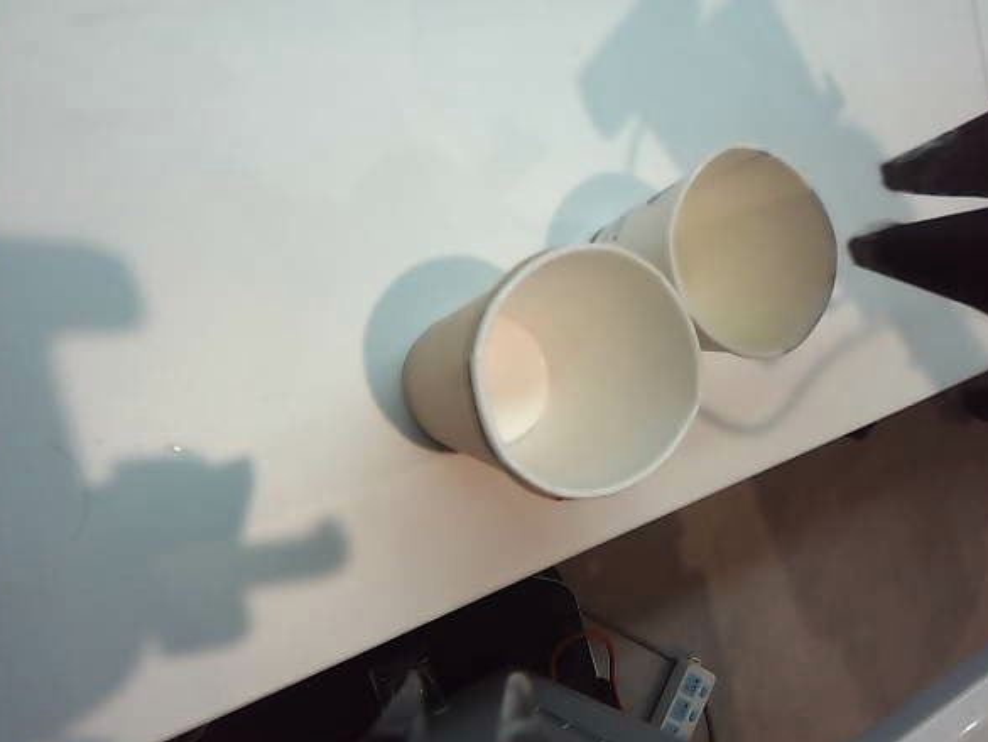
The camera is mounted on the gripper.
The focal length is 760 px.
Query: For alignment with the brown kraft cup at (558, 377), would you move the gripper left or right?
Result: right
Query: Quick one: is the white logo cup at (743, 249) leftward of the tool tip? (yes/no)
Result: No.
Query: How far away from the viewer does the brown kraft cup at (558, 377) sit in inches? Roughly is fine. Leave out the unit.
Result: 12
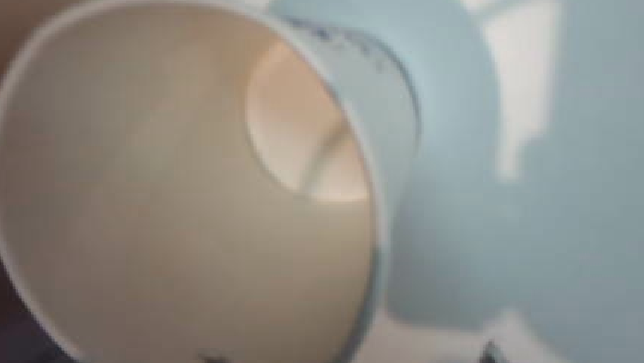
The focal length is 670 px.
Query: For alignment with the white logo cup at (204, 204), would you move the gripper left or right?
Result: left
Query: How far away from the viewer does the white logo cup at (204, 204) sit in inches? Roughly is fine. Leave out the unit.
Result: 7
